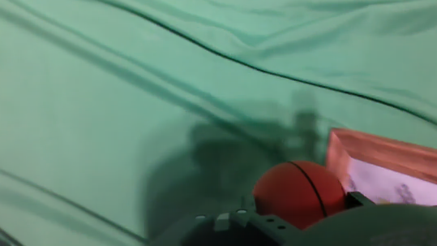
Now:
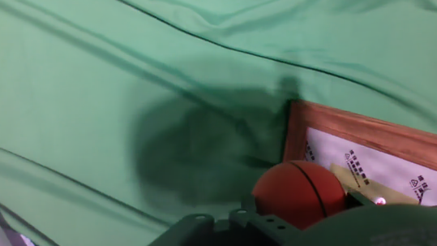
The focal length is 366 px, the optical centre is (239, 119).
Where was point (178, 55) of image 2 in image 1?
[210, 78]
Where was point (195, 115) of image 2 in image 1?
[226, 143]
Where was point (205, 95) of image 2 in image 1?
[237, 121]
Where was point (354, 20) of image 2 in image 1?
[401, 43]
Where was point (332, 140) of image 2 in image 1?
[380, 172]
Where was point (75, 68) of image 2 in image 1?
[100, 90]
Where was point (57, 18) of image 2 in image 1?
[84, 37]
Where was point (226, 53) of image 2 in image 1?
[261, 77]
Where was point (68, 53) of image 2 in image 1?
[94, 74]
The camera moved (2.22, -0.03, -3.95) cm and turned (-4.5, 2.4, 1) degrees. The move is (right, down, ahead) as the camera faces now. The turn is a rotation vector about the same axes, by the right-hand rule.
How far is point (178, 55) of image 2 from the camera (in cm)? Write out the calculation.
In image 1: (210, 78)
Lens distortion: small
Without the rotation = (210, 78) rotated by (4.5, -2.4, -1) degrees = (193, 49)
Parallax in x = 193 - 178 = 15 px
Pixels from centre = 193 - 239 = -46 px
Depth = (focal length * move right - pixels from centre * move ahead) / parallax = (366 * 2.22 - (-46) * (-3.95)) / 15 = (812.52 - 181.7) / 15 = 630.82 / 15 = 42.1 cm
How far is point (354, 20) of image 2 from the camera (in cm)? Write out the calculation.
In image 1: (401, 43)
Lens distortion: small
Without the rotation = (401, 43) rotated by (4.5, -2.4, -1) degrees = (384, 11)
Parallax in x = 384 - 354 = 30 px
Pixels from centre = 384 - 239 = 145 px
Depth = (focal length * move right - pixels from centre * move ahead) / parallax = (366 * 2.22 - 145 * (-3.95)) / 30 = (812.52 - (-572.75)) / 30 = 1385.27 / 30 = 46.2 cm
